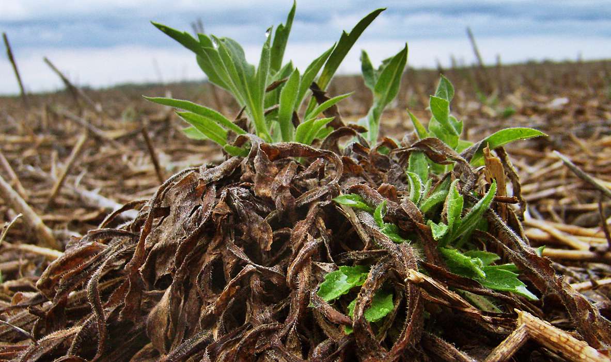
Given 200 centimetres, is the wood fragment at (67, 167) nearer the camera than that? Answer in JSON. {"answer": true}
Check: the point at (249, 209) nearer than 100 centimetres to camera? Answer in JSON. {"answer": true}
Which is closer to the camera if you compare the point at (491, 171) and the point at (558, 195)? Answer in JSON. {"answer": "point at (491, 171)"}
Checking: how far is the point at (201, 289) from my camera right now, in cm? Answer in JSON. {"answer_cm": 41.2}
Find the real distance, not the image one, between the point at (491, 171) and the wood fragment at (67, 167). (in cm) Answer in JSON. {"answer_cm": 47.1}
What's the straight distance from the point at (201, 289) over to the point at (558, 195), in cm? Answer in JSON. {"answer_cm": 42.9}
